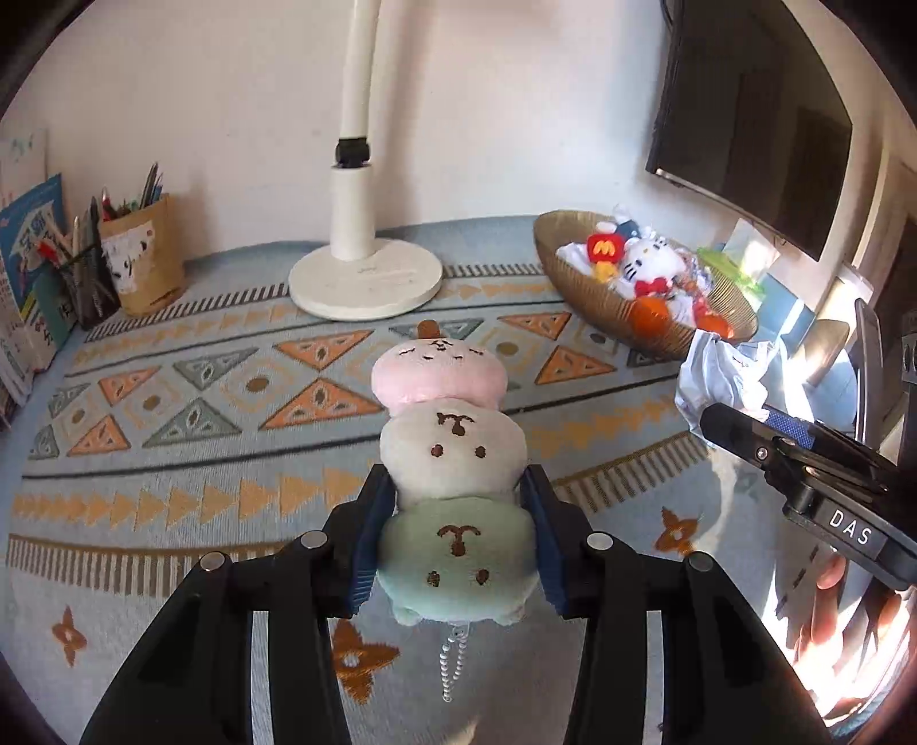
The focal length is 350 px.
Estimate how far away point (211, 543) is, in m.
0.146
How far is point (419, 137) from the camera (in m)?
0.342
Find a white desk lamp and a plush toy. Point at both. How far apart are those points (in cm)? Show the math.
White desk lamp: at (361, 278), depth ~ 32.2 cm
Plush toy: at (444, 449), depth ~ 10.5 cm
Offset across the image ~ 14.9 cm
Depth offset = 32.2 - 10.5 = 21.7 cm
Straight-line distance = sqrt(offset across the image**2 + depth offset**2) = sqrt(14.9**2 + 21.7**2) = 26.3 cm
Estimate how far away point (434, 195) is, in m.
0.402
